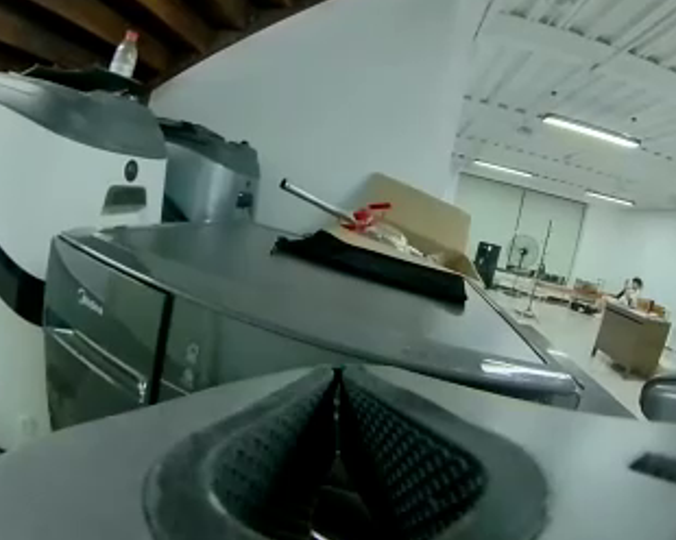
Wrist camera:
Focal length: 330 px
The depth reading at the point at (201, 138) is 1.2m.
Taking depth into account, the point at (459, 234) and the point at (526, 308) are 4.2m apart.
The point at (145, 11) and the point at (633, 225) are 6.9m apart.
